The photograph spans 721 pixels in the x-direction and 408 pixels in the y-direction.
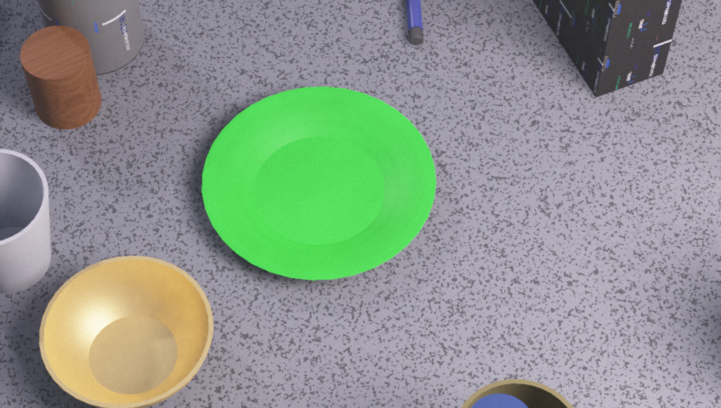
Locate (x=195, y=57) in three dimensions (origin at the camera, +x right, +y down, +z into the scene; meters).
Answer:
(-0.129, -0.114, 1.194)

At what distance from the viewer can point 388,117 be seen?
3.747 ft

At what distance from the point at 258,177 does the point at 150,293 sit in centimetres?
12.7

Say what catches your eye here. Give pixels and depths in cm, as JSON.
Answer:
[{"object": "bowl", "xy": [126, 332], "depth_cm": 105.6}, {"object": "plate", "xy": [319, 183], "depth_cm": 112.4}]

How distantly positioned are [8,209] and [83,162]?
75mm

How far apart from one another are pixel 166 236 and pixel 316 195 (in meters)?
0.11

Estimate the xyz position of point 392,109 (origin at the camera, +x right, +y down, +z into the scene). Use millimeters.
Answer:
(24, -71, 1144)

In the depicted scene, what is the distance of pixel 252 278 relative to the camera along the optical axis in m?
1.08

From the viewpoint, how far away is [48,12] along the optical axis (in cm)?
113.1

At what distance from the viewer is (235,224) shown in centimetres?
109.3

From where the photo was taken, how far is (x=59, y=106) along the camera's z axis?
1132mm

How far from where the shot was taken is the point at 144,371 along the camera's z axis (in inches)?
40.90

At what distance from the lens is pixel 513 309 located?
3.508 ft

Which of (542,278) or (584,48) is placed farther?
(584,48)

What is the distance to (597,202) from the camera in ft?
3.67

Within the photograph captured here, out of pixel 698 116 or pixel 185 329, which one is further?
pixel 698 116

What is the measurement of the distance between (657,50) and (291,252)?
0.32m
